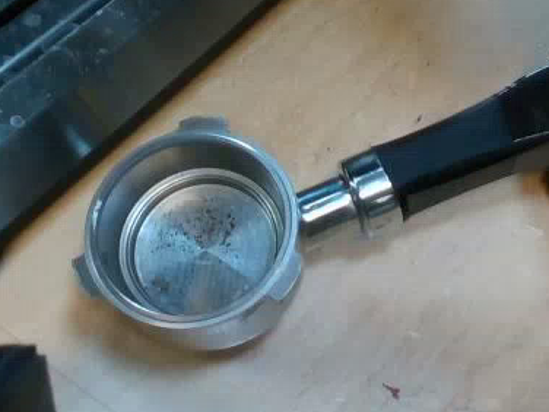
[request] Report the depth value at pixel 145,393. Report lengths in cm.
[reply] That's 26.8 cm.
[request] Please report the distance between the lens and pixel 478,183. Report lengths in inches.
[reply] Estimated at 10.7 in.
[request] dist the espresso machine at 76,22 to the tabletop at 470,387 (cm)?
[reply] Around 16.3 cm.
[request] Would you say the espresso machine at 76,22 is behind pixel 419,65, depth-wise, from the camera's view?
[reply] no
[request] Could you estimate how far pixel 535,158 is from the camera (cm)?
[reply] Pixel 535,158 sits about 26.7 cm away.
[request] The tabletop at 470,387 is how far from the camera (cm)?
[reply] Its depth is about 27.4 cm.
